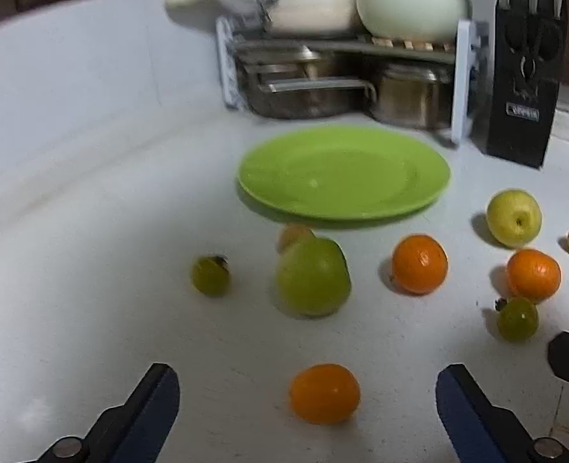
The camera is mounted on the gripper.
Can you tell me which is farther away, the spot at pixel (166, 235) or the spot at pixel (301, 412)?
spot at pixel (166, 235)
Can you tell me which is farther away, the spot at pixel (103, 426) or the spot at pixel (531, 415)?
spot at pixel (531, 415)
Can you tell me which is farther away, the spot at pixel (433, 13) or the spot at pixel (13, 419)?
spot at pixel (433, 13)
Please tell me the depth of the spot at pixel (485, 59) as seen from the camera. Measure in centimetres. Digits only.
48.9
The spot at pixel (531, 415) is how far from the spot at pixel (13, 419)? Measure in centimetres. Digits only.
32.6
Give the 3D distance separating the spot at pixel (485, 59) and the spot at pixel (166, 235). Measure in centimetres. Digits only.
50.1
